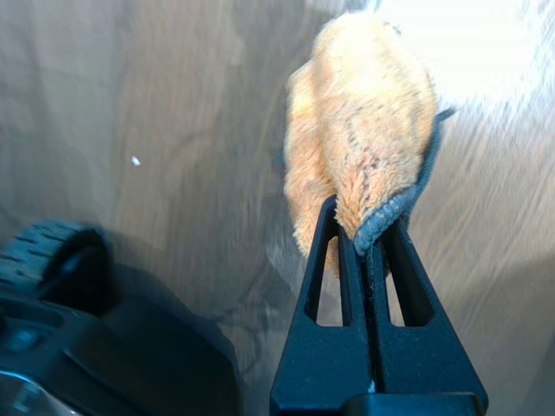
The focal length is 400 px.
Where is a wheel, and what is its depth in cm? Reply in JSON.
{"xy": [50, 265], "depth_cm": 42.4}
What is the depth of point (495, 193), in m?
0.453
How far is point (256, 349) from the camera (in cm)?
57.5
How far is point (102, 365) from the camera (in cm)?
35.2
